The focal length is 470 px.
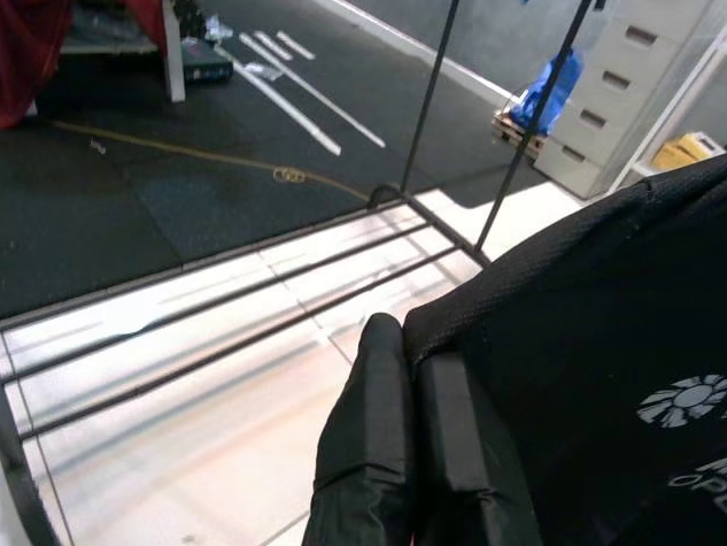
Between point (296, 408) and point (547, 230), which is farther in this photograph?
point (296, 408)

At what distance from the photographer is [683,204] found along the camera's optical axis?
91mm

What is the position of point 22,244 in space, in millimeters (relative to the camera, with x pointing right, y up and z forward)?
(-735, 62, 1001)

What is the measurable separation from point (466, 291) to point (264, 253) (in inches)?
43.00

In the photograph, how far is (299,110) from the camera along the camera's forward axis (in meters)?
1.715

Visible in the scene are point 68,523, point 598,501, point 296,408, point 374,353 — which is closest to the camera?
point 374,353

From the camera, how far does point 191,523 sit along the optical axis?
70.0 cm

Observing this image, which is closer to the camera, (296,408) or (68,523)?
(68,523)

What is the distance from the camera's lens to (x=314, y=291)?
108.9 centimetres

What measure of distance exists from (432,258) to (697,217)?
3.625 feet

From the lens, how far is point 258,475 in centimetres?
77.0

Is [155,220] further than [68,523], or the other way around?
[155,220]

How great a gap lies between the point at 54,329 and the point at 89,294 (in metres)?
0.095

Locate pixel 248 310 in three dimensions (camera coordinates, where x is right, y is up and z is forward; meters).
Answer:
(-0.249, -0.082, 1.008)

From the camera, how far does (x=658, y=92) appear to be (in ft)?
4.881

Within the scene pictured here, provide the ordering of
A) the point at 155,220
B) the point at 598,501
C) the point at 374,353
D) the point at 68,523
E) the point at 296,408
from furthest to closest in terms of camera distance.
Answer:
the point at 155,220 > the point at 296,408 > the point at 68,523 > the point at 598,501 > the point at 374,353

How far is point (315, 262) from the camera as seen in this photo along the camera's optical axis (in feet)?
3.817

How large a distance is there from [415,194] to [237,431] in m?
0.948

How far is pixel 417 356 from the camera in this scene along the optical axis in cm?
7.9

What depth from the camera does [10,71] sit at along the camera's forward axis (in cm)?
119.0

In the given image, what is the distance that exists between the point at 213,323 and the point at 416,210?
0.597 meters

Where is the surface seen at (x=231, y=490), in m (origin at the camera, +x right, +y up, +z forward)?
(-0.212, -0.349, 0.745)

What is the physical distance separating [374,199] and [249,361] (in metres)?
0.625
